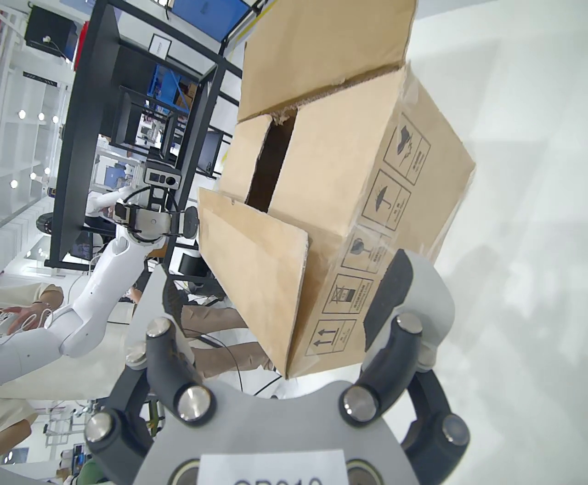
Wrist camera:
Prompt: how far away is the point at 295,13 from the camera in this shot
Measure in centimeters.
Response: 21.2 centimeters

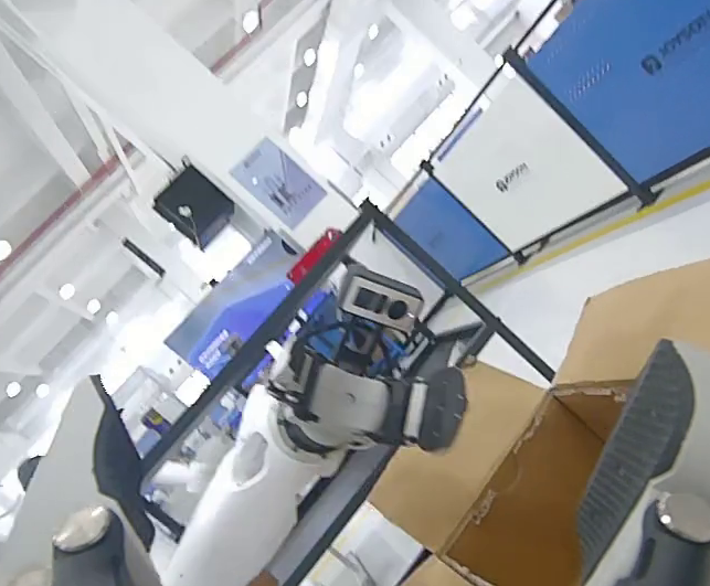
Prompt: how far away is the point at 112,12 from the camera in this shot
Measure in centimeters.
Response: 398.2 centimeters

